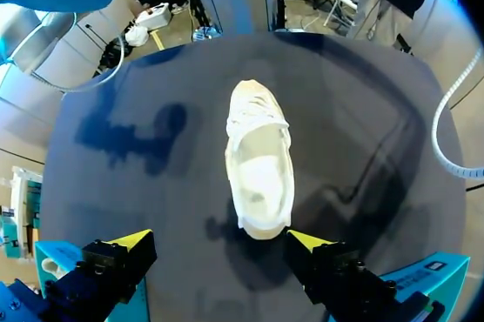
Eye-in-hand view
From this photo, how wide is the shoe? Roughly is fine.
approx. 9 cm
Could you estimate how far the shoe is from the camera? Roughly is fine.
approx. 30 cm
